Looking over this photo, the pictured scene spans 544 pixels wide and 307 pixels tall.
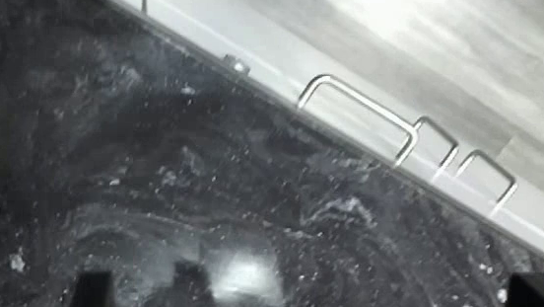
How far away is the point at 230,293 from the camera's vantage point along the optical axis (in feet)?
1.691

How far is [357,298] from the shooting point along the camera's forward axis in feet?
1.763

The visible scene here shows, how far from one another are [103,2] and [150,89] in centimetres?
5.9

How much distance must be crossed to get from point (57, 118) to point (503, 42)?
0.931ft

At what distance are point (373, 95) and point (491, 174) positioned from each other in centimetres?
10.5

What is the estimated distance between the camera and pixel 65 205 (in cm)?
46.7

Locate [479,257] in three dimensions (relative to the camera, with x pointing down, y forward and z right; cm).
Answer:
(7.6, 54.2, 14.7)

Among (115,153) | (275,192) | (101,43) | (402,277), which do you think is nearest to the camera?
(101,43)

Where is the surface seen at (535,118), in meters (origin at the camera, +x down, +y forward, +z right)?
(-0.021, 0.511, 0.171)

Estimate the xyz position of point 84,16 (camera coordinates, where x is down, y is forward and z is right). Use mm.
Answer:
(-81, 425, -111)

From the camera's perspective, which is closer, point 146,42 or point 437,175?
point 146,42

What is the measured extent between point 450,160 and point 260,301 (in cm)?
16.3

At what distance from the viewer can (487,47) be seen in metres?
0.486

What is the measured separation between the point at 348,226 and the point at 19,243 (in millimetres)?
227

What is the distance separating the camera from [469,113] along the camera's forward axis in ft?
1.641

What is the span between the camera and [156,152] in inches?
18.35

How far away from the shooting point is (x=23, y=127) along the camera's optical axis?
442 mm

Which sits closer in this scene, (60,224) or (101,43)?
(101,43)

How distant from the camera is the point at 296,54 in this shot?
463 millimetres

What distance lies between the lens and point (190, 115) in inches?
18.18

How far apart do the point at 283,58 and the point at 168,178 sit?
10.6cm

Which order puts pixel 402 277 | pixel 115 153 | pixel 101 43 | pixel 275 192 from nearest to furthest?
pixel 101 43
pixel 115 153
pixel 275 192
pixel 402 277
